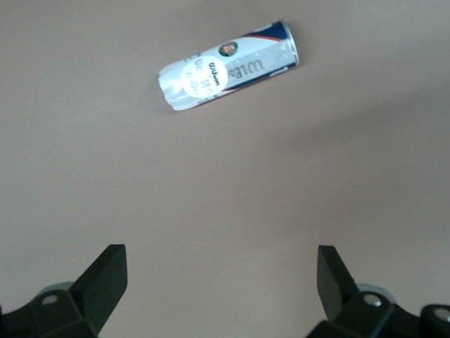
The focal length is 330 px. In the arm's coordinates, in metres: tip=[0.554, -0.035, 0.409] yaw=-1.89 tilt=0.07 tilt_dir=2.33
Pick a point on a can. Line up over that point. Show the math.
Can: pixel (250, 59)
Spot straight below the gripper: (243, 141)
Error right in the picture ≈ 0.015 m
Error up in the picture ≈ 0.134 m
Picture right, in the arm's axes = (cos(yaw), sin(yaw)) = (cos(-1.89), sin(-1.89)) = (-0.314, -0.949)
Picture up, in the arm's axes = (-sin(yaw), cos(yaw)) = (0.949, -0.314)
Move = error right × picture right + error up × picture up = 0.015 × (-0.314, -0.949) + 0.134 × (0.949, -0.314) = (0.122, -0.056) m
New position = tip + move = (0.554, -0.035) + (0.122, -0.056) = (0.676, -0.091) m
Length of the move = √(0.122² + (-0.056)²) = 0.134 m
Lined up before moving (within 0.02 m)? 0.134 ≥ 0.02, so no
